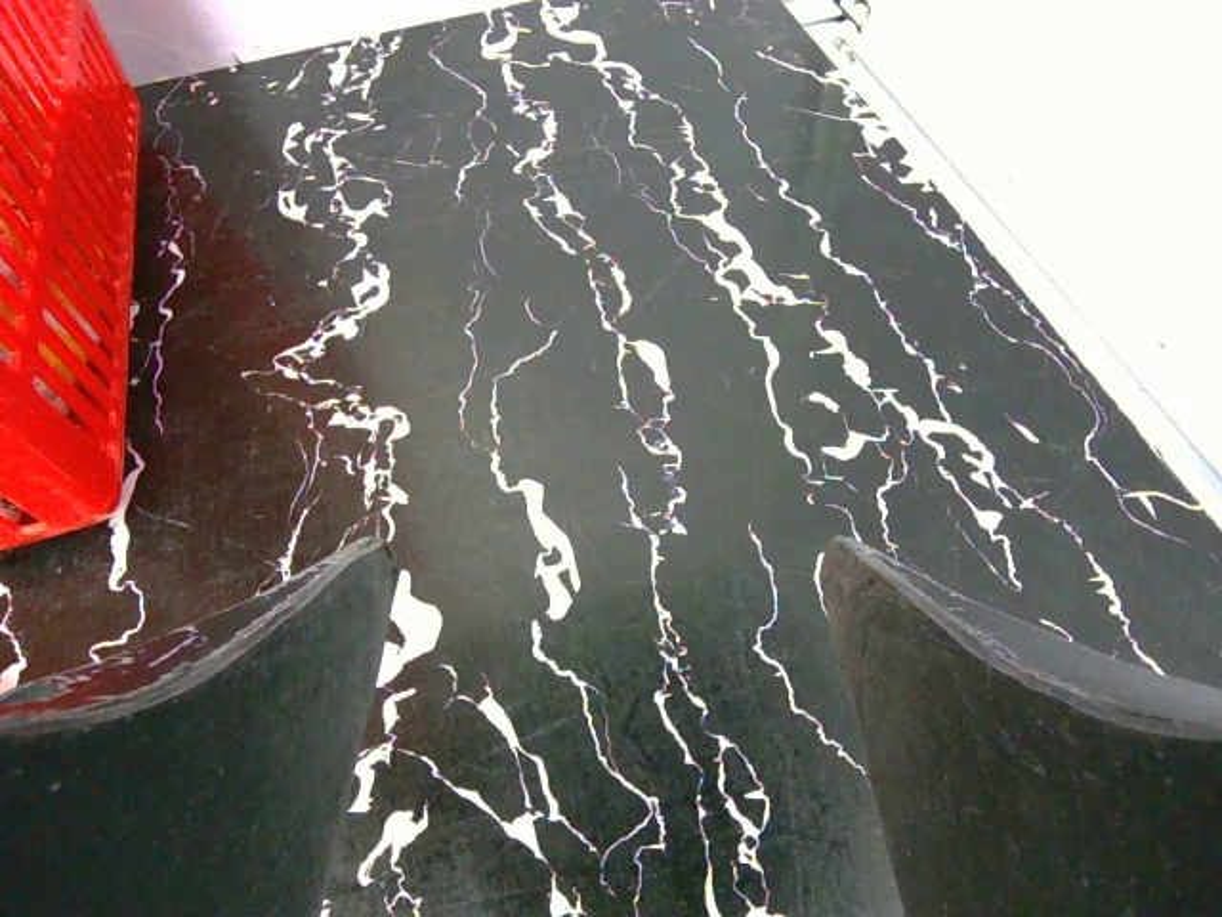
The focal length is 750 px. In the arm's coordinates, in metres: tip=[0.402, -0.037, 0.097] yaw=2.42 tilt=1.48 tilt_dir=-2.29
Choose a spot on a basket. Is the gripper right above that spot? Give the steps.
Basket: at (69, 115)
Where the gripper would land: (635, 698)
Gap right in the image: about -0.211 m
Gap up in the image: about 0.210 m
Image right, in the arm's axes = (cos(yaw), sin(yaw)) = (cos(2.42), sin(2.42)) = (-0.751, 0.661)
Image up, in the arm's axes = (-sin(yaw), cos(yaw)) = (-0.661, -0.751)
Move = gap right * image right + gap up * image up = -0.211 * (-0.751, 0.661) + 0.210 * (-0.661, -0.751) = (0.020, -0.297) m
Target = tip + move = (0.402, -0.037) + (0.020, -0.297) = (0.422, -0.334) m
Distance to move = sqrt(0.020^2 + (-0.297)^2) = 0.298 m
Lined up (within 0.02 m)? 0.298 >= 0.02, so no
